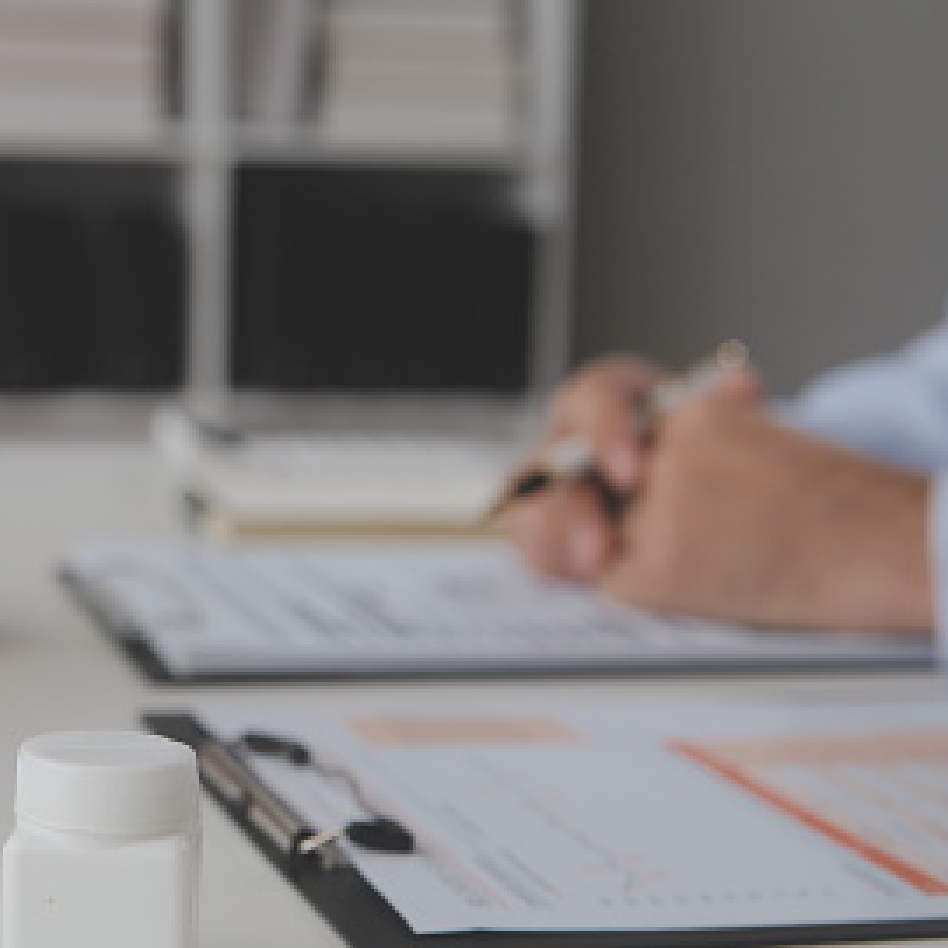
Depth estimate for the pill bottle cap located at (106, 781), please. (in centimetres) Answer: Approximately 61.0 cm
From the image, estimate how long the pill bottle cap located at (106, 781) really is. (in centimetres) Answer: Approximately 3.8 cm
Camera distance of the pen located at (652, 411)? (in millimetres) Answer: Approximately 1058 mm
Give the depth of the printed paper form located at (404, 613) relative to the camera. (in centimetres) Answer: Approximately 96.0 cm
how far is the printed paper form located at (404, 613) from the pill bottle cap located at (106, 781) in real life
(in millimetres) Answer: Approximately 360 mm
